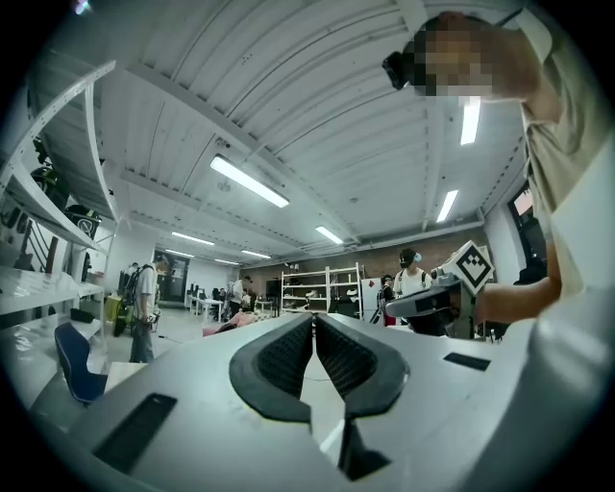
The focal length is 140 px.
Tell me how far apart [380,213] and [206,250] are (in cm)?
613.9

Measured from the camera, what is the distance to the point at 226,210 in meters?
2.99

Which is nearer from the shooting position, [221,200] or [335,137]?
[335,137]

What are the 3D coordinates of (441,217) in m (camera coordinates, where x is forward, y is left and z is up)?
(2.494, -2.874, 0.587)

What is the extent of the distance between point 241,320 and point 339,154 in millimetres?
2823

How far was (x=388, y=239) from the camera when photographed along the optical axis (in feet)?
13.49

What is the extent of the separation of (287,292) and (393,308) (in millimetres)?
5275

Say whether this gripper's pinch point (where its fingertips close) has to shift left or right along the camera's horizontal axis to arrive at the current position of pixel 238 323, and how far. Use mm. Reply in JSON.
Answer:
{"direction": "left", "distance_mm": 1118}

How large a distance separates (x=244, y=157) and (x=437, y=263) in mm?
5169

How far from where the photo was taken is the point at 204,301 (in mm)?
4249

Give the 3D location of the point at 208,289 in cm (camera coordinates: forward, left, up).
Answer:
(508.8, 411.9, -184.2)

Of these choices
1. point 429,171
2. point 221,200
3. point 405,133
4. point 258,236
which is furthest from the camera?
point 258,236

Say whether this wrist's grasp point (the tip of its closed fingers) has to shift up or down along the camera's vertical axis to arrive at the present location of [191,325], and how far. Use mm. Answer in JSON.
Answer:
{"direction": "down", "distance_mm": 2360}

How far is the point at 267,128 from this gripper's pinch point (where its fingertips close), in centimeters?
192.6

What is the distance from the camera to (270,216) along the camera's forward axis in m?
3.32

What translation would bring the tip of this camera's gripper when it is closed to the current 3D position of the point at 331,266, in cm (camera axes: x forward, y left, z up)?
(499.8, -76.7, -73.5)

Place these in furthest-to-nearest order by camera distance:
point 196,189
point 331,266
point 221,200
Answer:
point 331,266
point 221,200
point 196,189

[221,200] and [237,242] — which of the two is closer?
[221,200]

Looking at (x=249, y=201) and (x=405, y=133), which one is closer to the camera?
(x=405, y=133)

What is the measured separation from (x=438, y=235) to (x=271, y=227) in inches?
193.36

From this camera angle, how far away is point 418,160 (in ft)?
5.40

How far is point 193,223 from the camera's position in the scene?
3430mm

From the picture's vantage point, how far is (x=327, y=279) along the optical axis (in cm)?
451.5

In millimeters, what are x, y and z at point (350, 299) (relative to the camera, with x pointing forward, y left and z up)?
(3880, -1155, -1549)

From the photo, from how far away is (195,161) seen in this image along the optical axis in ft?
5.39

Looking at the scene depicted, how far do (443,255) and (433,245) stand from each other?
1.315 feet

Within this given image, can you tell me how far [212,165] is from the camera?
136.1 cm
